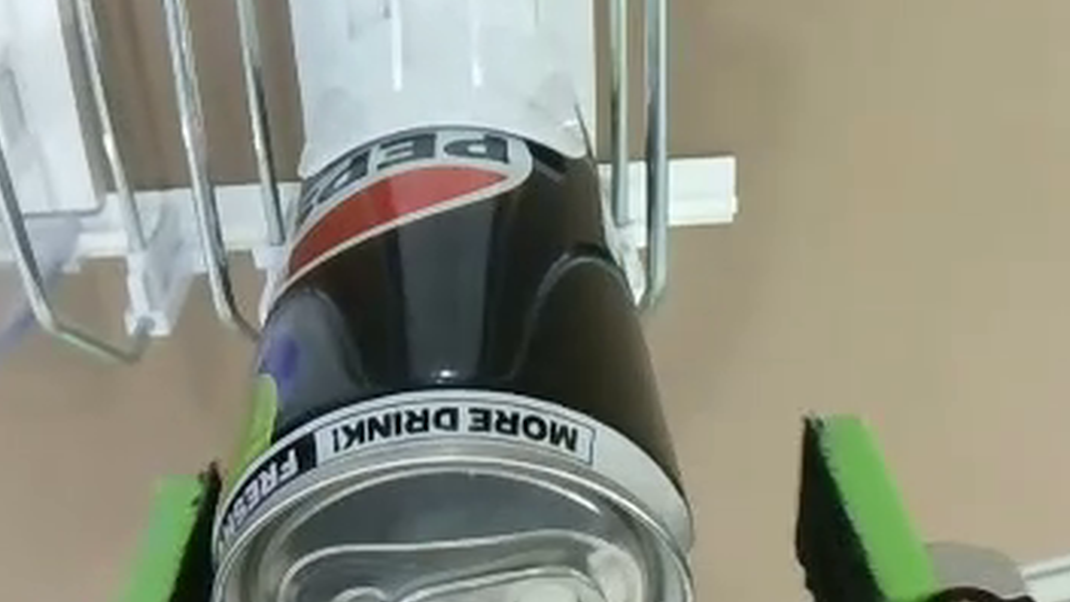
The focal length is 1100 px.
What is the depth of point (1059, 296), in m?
0.277
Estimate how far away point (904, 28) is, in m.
0.243
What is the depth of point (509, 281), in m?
0.131
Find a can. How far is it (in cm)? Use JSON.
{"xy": [454, 533], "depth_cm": 11.1}
